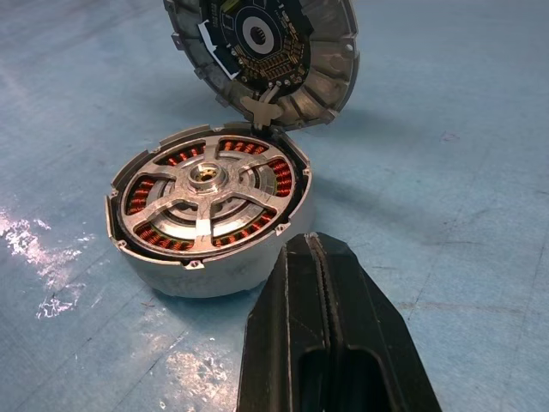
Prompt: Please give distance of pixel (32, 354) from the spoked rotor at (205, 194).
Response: About 4.0 inches.

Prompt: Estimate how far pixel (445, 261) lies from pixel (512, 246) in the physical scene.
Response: About 1.2 inches.

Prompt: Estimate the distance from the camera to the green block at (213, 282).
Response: No green block in view.

